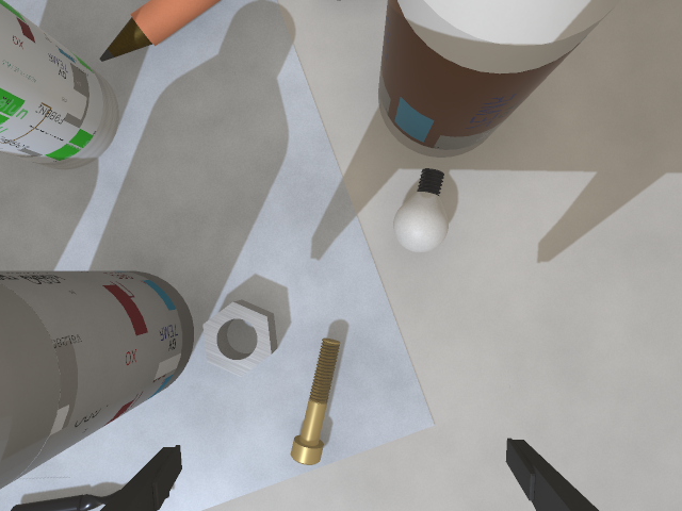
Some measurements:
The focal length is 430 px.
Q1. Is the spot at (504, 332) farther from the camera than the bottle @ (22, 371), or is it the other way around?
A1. spot at (504, 332)

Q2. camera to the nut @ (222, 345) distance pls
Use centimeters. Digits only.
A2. 22.0

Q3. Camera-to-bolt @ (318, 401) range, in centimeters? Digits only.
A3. 21.5

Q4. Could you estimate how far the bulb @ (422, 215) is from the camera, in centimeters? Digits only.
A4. 20.3

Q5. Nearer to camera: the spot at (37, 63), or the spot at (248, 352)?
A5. spot at (37, 63)

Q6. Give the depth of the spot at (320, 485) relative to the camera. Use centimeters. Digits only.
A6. 22.7

